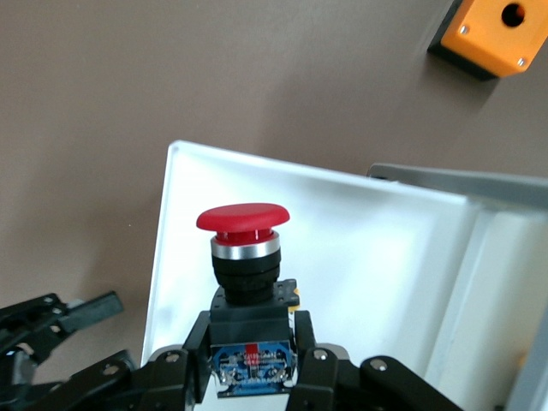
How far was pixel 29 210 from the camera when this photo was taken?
0.407 metres

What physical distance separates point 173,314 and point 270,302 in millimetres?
177

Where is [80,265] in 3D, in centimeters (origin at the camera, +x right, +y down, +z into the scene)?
(-25.1, 7.6, 42.1)

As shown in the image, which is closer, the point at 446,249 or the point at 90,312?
the point at 446,249

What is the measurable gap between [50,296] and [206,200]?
16.6 cm

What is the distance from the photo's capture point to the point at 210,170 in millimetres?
258

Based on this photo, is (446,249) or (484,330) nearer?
(446,249)

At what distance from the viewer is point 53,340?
10.89 inches

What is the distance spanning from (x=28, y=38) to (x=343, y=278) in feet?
1.394

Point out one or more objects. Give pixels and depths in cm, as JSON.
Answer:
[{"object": "red cap", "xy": [244, 219], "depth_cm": 13.6}]

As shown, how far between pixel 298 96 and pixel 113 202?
25.6 cm

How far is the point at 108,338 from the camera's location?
444 millimetres

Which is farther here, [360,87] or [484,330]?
[360,87]

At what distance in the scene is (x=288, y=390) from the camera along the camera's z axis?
13.9 cm

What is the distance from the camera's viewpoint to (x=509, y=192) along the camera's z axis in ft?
0.554

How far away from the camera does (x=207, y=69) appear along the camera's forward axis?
0.373m

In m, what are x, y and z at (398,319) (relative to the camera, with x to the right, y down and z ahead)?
(0.111, 0.103, 0.300)

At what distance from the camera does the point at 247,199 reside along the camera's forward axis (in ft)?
0.868
